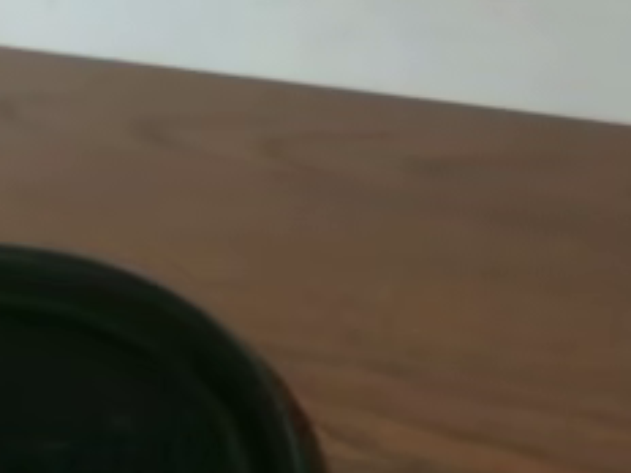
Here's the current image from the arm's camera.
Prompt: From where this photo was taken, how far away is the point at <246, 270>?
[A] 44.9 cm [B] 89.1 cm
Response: [A]

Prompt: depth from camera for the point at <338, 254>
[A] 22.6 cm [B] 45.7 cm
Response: [B]

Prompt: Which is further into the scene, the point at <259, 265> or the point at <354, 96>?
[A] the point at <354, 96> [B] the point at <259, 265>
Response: [A]

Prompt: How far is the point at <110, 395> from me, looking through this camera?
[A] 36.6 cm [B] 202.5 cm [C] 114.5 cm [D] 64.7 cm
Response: [A]

